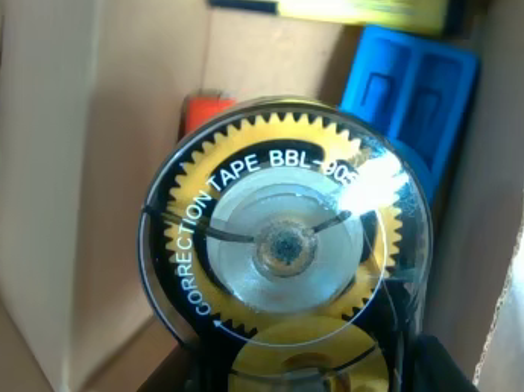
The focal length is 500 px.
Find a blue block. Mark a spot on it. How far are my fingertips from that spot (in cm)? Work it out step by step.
Where the fingertips would meet: pixel (292, 367), depth ≈ 9.5 cm
Blue block: pixel (412, 75), depth ≈ 21.4 cm
Ahead = object depth - fingertip depth = 21.4 - 9.5 = 11.9 cm
Right of the fingertips ≈ 5.1 cm
Down from the fingertips ≈ -8.5 cm
Distance = √(ahead² + right² + down²) = √(11.9² + 5.1² + (-8.5)²) = 15.5 cm
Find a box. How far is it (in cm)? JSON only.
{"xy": [113, 17], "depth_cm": 16.1}
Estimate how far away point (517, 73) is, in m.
0.16
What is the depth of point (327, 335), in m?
0.09
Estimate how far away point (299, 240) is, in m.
0.08
